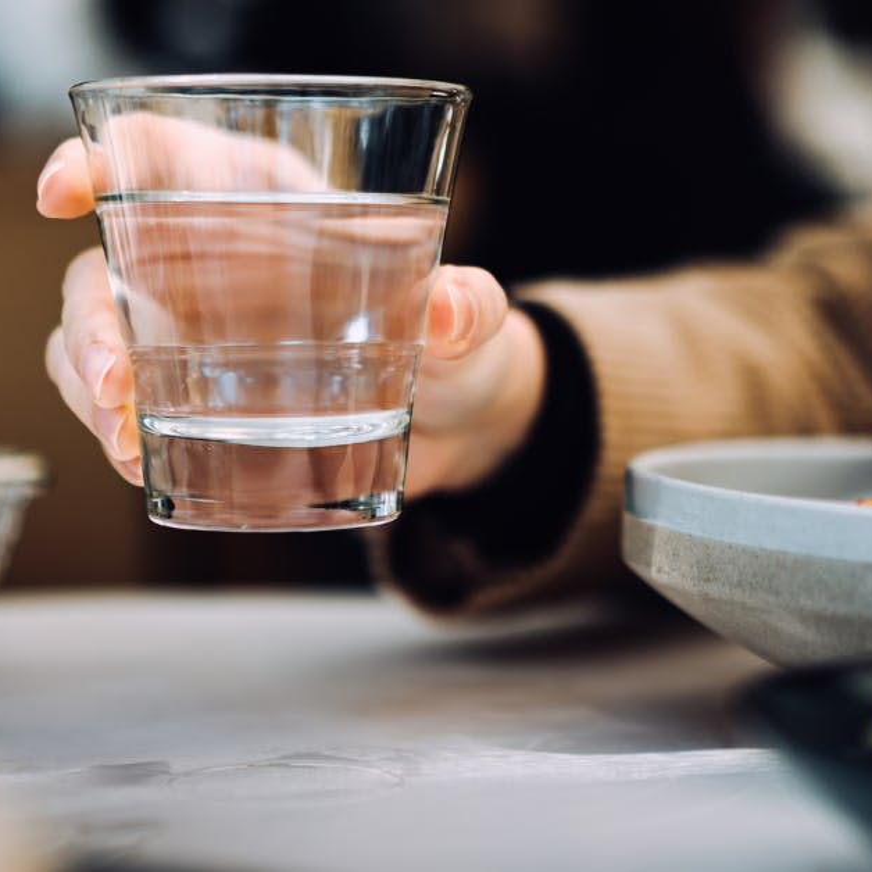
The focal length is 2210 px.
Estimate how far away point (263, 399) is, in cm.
45.7
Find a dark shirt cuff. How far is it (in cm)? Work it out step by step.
Pixel: (513, 493)
Edge pixels: (426, 606), (589, 367)
Size in pixels = √((589 − 426)² + (606 − 367)²) = 289 px
Real size ≈ 8.4 cm
Depth = focal length × real size / size in pixels = 2210 × 8.4 / 289 = 64.2 cm
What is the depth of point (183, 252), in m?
0.450
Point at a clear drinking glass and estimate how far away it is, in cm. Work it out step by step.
Pixel: (272, 282)
Edge pixels: (265, 77), (279, 528)
Size in pixels = √((279 − 265)² + (528 − 77)²) = 451 px
Real size ≈ 9.3 cm
Depth = focal length × real size / size in pixels = 2210 × 9.3 / 451 = 45.6 cm
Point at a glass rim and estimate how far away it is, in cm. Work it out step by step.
Pixel: (277, 79)
Edge pixels: (71, 88), (471, 90)
Size in pixels = √((471 − 71)² + (90 − 88)²) = 400 px
Real size ≈ 7.9 cm
Depth = focal length × real size / size in pixels = 2210 × 7.9 / 400 = 43.6 cm
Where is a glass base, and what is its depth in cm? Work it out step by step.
Pixel: (272, 485)
Edge pixels: (147, 485), (403, 485)
Size in pixels = 403 − 147 = 256 px
Real size ≈ 5.3 cm
Depth = focal length × real size / size in pixels = 2210 × 5.3 / 256 = 45.8 cm
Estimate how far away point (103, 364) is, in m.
0.474
